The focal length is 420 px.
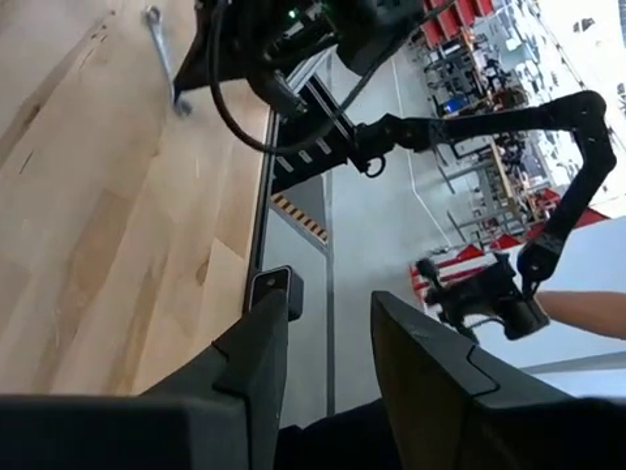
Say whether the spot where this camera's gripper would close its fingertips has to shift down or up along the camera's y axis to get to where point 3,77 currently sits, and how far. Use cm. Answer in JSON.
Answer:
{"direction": "up", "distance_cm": 12.6}

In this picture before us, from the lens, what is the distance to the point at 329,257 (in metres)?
2.315

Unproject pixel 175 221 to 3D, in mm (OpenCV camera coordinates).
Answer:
(-122, -12, 370)

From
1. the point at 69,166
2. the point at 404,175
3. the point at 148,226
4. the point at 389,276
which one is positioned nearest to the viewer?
the point at 69,166

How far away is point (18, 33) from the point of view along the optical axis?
295 millimetres

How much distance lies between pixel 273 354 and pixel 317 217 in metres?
2.305

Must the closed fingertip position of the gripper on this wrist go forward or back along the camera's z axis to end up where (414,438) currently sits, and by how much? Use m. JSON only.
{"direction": "back", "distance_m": 0.031}

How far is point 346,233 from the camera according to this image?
8.613 ft

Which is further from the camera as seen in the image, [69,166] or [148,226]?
[148,226]

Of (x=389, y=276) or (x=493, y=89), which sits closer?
(x=389, y=276)

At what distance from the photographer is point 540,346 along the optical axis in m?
2.630

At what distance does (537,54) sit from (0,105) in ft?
17.442

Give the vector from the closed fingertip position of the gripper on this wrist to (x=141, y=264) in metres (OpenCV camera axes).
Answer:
(-0.139, 0.003, 0.213)

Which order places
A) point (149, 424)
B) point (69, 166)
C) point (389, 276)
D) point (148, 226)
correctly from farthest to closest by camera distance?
point (389, 276) > point (148, 226) > point (69, 166) > point (149, 424)

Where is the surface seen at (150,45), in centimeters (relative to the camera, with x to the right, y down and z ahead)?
(-16.4, -19.2, 42.0)

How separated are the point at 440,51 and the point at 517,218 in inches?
85.48

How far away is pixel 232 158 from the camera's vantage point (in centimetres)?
48.0

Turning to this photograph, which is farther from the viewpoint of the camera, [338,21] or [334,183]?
[334,183]

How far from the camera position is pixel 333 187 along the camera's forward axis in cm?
270.8

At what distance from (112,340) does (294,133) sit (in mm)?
556

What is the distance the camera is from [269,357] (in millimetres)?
71

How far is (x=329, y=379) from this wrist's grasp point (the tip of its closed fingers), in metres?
1.898

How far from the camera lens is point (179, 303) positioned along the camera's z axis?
0.342 metres

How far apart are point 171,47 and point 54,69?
0.536 ft

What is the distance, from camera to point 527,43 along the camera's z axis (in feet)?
15.069

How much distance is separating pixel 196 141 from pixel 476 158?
5108 millimetres

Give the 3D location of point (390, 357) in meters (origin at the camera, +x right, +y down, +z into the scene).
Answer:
(0.016, 0.026, 0.089)
